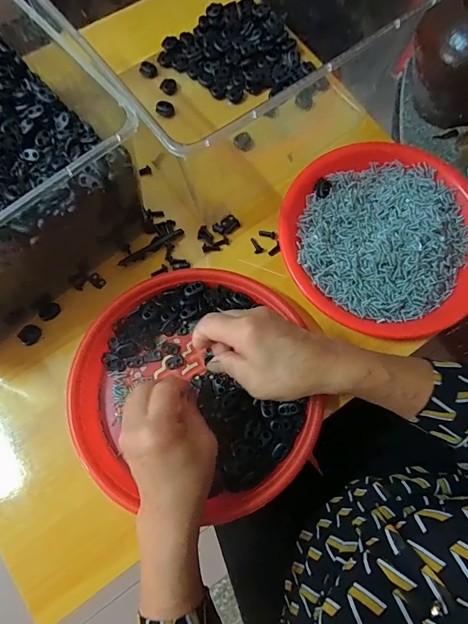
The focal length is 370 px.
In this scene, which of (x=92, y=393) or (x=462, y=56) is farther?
(x=462, y=56)

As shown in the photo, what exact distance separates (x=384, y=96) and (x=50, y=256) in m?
1.230

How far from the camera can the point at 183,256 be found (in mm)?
418

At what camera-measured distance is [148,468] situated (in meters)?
0.258

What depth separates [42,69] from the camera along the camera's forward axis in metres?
0.430

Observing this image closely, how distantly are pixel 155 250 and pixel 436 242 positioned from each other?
30.3 centimetres

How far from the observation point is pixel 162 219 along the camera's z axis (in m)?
0.434

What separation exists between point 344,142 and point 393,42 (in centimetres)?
93.7

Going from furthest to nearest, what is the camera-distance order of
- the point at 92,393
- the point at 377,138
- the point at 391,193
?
the point at 377,138
the point at 391,193
the point at 92,393

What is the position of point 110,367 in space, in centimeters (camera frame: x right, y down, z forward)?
(-12.4, 5.8, 37.7)

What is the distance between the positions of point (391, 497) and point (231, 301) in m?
0.246

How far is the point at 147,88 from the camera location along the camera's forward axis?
1.631 feet

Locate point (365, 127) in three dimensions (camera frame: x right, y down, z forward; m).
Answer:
(0.165, -0.228, 0.467)

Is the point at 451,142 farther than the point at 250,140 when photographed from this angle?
Yes

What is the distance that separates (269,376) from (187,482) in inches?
3.84

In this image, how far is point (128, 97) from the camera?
30.0 centimetres

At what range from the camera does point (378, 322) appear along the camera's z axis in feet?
1.214

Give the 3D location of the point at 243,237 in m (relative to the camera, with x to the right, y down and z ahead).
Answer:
(0.012, -0.083, 0.425)

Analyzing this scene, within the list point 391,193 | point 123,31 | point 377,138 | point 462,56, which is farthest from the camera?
point 462,56

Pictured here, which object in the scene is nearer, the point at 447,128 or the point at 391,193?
the point at 391,193

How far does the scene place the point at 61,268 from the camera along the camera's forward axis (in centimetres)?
40.6

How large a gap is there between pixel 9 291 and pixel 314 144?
0.381 meters

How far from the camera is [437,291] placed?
0.378m
